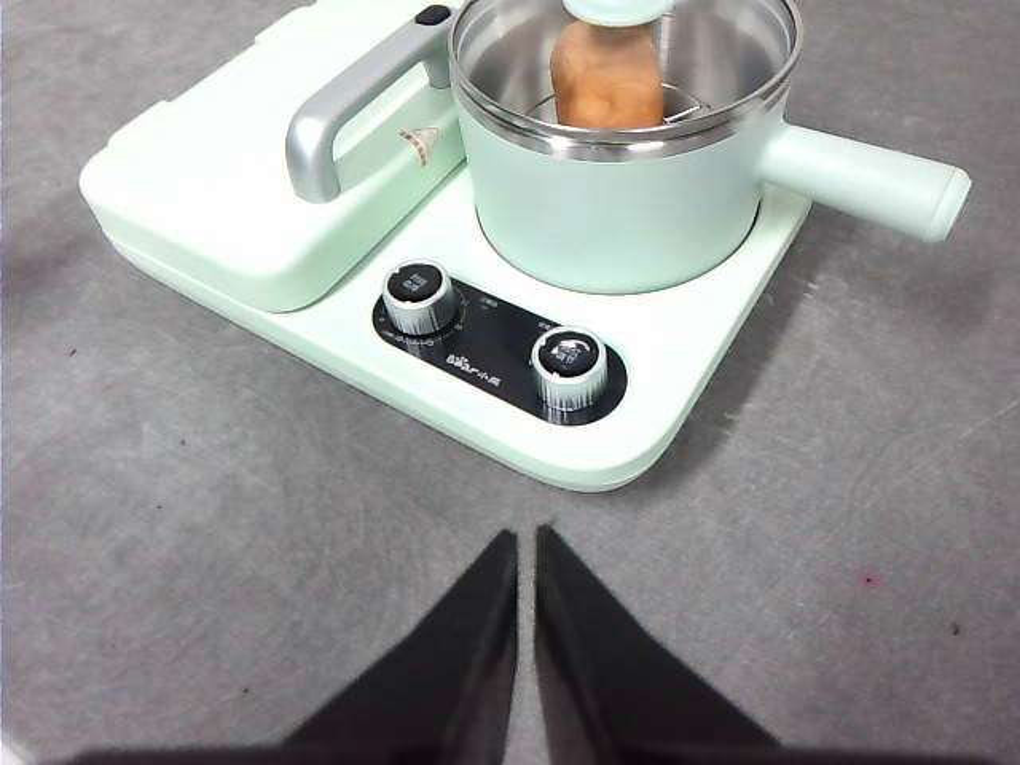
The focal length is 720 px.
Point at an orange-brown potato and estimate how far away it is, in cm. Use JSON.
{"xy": [608, 75], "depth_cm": 32.4}
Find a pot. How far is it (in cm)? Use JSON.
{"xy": [631, 190], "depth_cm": 30.2}
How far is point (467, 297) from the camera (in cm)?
35.9
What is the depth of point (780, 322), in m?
0.407
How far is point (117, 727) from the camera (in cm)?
30.6
